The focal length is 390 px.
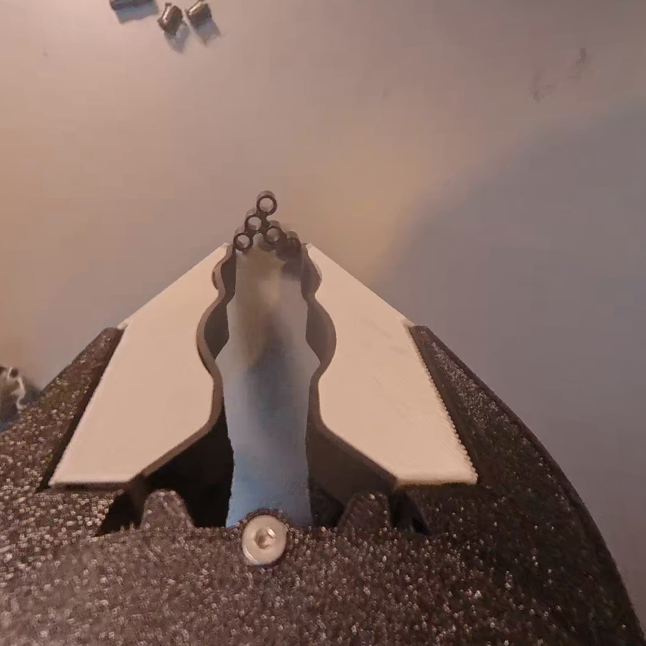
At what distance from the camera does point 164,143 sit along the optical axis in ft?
0.464

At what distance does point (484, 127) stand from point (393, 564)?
0.518ft

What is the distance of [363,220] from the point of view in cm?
15.6

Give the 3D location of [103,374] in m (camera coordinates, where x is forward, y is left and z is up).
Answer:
(0.078, 0.046, -0.010)

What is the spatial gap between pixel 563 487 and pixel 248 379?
0.112 meters

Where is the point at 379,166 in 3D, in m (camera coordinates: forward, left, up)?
(0.154, -0.021, 0.063)

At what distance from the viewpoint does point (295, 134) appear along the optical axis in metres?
0.148

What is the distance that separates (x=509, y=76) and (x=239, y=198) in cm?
11.5

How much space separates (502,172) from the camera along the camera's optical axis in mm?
160

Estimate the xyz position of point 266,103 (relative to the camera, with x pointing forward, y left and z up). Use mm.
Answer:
(145, 23, 86)

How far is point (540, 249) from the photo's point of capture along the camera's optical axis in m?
0.166

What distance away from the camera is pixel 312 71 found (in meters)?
0.145

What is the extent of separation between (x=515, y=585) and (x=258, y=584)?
0.033 metres

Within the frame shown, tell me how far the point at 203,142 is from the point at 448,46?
0.334 ft

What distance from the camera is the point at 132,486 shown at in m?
0.061

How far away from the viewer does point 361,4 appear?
14.4 cm

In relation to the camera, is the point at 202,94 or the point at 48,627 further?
the point at 202,94

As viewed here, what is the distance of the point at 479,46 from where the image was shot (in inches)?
5.98
